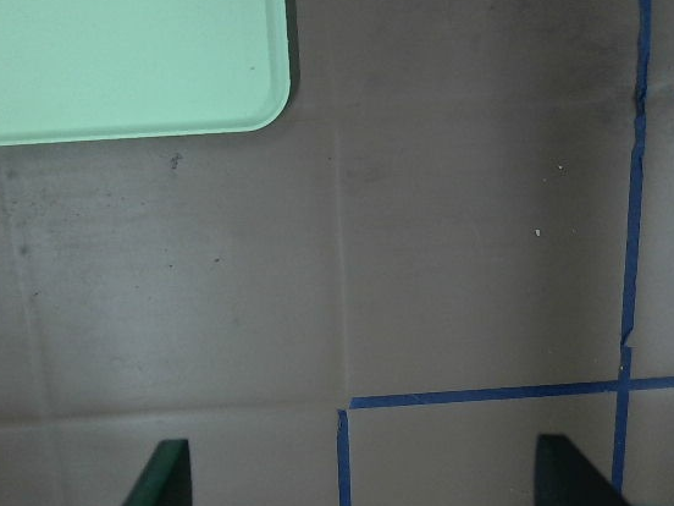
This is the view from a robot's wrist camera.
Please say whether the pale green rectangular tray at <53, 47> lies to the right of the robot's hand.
no
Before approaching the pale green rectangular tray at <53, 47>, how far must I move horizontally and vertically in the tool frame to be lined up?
205 mm to the left, 178 mm up
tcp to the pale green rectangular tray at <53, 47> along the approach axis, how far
265 mm
